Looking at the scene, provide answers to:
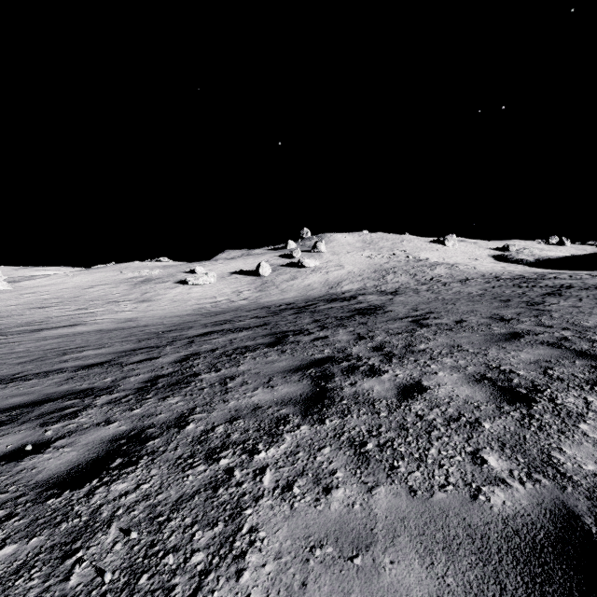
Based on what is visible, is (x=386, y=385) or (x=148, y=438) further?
(x=386, y=385)

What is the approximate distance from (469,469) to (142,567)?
2060 mm

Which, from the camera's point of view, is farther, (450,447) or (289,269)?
(289,269)

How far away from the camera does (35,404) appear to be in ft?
14.0

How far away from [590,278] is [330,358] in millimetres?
24496

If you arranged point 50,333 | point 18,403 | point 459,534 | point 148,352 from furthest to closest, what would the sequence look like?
point 50,333 → point 148,352 → point 18,403 → point 459,534

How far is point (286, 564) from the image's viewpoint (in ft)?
4.80

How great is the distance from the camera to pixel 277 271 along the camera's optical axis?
4522 centimetres

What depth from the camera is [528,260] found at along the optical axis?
56.5 meters

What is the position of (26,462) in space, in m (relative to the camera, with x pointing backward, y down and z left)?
(-2.66, 1.46, 2.42)

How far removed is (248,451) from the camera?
2535 millimetres

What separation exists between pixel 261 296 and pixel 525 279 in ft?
79.6

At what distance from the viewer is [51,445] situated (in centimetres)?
295

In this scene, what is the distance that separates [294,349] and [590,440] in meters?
4.92

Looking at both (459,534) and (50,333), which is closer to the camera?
(459,534)

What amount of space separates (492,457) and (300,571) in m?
1.60

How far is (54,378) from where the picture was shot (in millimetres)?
5816

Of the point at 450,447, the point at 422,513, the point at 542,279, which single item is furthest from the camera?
the point at 542,279

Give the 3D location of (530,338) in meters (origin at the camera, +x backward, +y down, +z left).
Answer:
(-5.75, 0.76, -4.46)

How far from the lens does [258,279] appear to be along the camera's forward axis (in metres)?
41.3

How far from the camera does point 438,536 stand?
155 cm

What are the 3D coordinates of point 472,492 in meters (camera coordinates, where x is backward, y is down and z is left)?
(-1.85, 1.20, -1.08)

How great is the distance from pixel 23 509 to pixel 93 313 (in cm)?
2819
